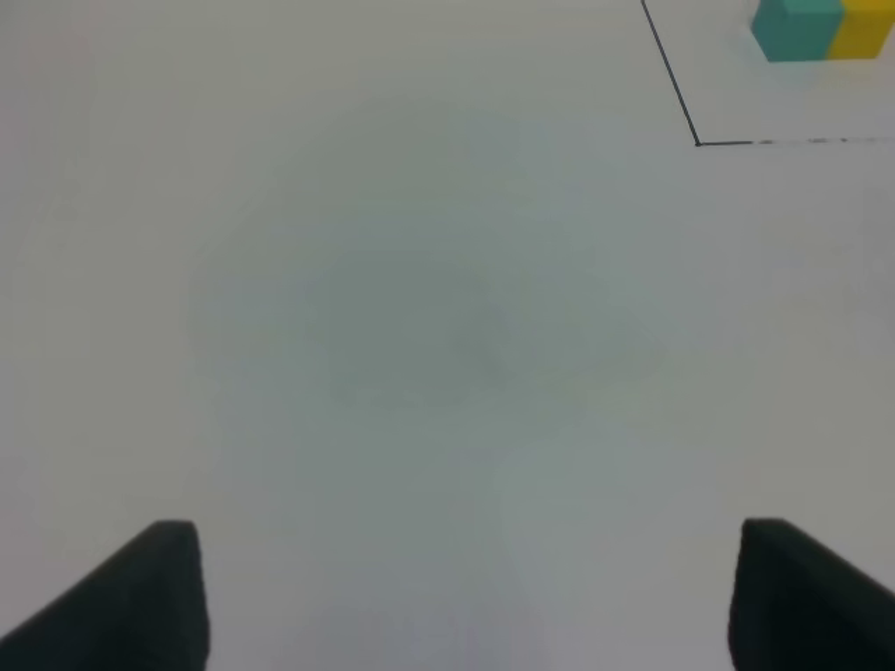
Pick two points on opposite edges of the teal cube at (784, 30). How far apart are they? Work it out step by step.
Actual span ≈ 5.5 cm
Edges: (753, 30), (836, 30)
Span in the image = 836 - 753 = 83 px
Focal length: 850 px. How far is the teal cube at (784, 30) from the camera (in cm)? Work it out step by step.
Depth = focal length * actual span / span in the image = 850 * 5.5 / 83 = 56.3 cm
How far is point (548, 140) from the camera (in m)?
0.53
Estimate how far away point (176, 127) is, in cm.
51.7
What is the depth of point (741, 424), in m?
0.41
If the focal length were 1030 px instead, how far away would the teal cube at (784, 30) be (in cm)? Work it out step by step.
Depth = focal length * actual span / span in the image = 1030 * 5.5 / 83 = 68.3 cm
